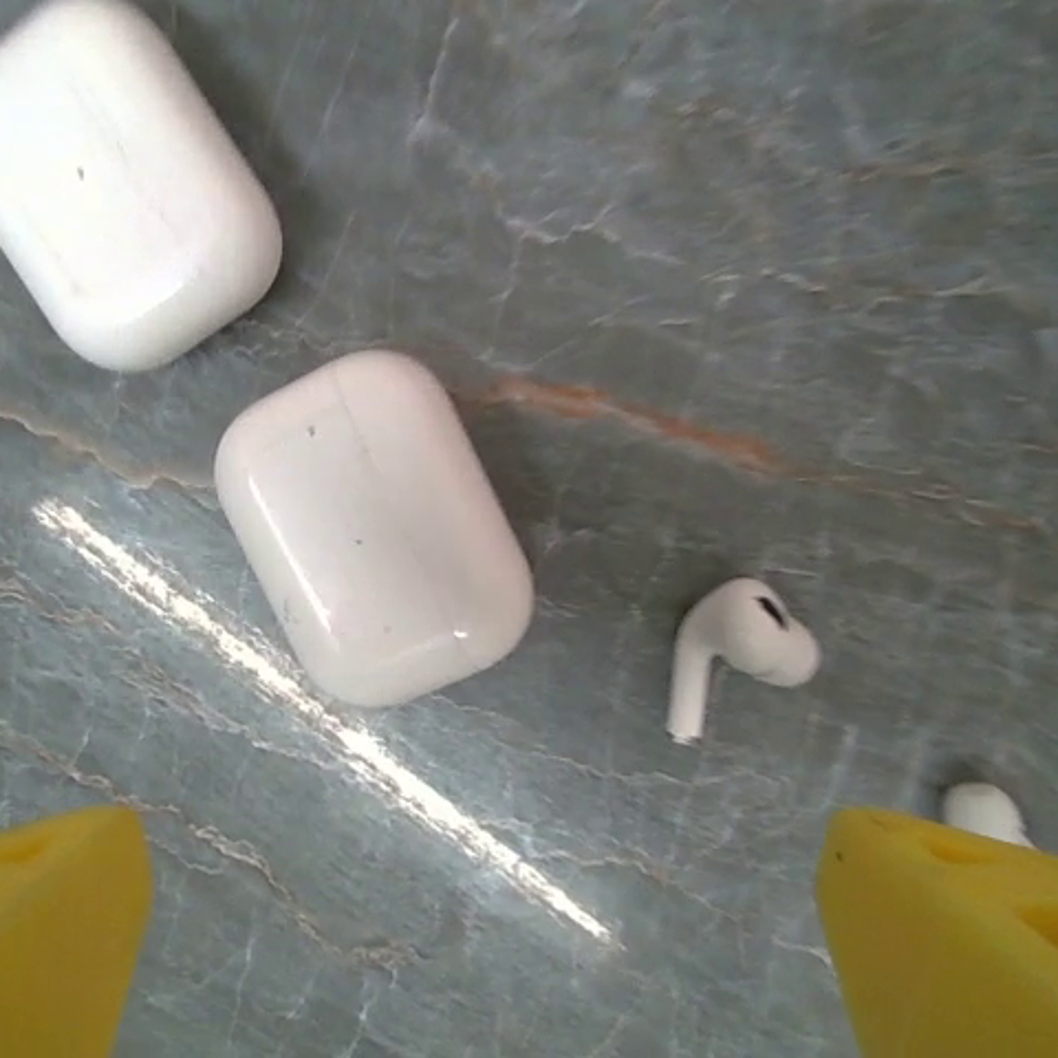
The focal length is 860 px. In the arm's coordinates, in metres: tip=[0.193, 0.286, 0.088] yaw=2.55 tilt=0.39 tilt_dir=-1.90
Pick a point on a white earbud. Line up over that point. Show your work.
White earbud: pixel (984, 810)
Spot straight below the gripper: (521, 677)
Error right in the image ≈ 0.084 m
Error up in the image ≈ -0.021 m
Image right, in the arm's axes = (cos(yaw), sin(yaw)) = (cos(2.55), sin(2.55)) = (-0.830, 0.558)
Image up, in the arm's axes = (-sin(yaw), cos(yaw)) = (-0.558, -0.830)
Move = error right × image right + error up × image up = 0.084 × (-0.830, 0.558) + (-0.021) × (-0.558, -0.830) = (-0.058, 0.064) m
Goal = tip + move = (0.193, 0.286) + (-0.058, 0.064) = (0.135, 0.350) m
Length of the move = √((-0.058)² + 0.064²) = 0.086 m
Lined up already (within 0.02 m)? 0.086 ≥ 0.02, so no
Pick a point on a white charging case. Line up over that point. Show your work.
White charging case: pixel (91, 155)
Spot straight below the gripper: (521, 677)
Error right in the image ≈ -0.071 m
Error up in the image ≈ 0.092 m
Image right, in the arm's axes = (cos(yaw), sin(yaw)) = (cos(2.55), sin(2.55)) = (-0.830, 0.558)
Image up, in the arm's axes = (-sin(yaw), cos(yaw)) = (-0.558, -0.830)
Move = error right × image right + error up × image up = -0.071 × (-0.830, 0.558) + 0.092 × (-0.558, -0.830) = (0.008, -0.116) m
Goal = tip + move = (0.193, 0.286) + (0.008, -0.116) = (0.201, 0.170) m
Length of the move = √(0.008² + (-0.116)²) = 0.116 m
Lined up already (within 0.02 m)? 0.116 ≥ 0.02, so no
